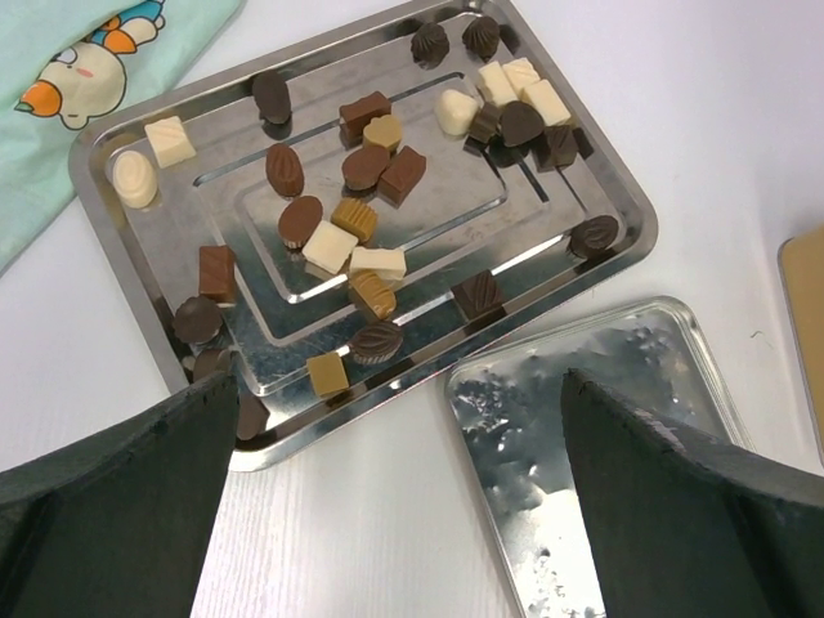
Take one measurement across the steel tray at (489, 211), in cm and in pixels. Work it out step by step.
Real size ≈ 34.6 cm
Opposite edges: (137, 319), (565, 81)
Size in pixels = √((565 − 137)² + (319 − 81)²) = 490 px
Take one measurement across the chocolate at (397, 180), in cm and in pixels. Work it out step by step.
Real size ≈ 3.8 cm
Opposite edges: (385, 196), (418, 154)
Size in pixels = √((418 − 385)² + (196 − 154)²) = 53 px
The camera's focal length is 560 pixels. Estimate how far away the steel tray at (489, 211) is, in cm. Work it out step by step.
Depth = focal length × real size / size in pixels = 560 × 34.6 / 490 = 39.5 cm
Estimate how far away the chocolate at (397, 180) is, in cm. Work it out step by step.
Depth = focal length × real size / size in pixels = 560 × 3.8 / 53 = 40.2 cm
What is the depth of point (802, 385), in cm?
38.6
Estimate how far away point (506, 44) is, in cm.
43.4
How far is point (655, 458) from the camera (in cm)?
9.1
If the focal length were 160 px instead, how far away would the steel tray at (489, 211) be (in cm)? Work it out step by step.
Depth = focal length × real size / size in pixels = 160 × 34.6 / 490 = 11.3 cm
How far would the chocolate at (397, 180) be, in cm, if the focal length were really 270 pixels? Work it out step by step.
Depth = focal length × real size / size in pixels = 270 × 3.8 / 53 = 19.4 cm
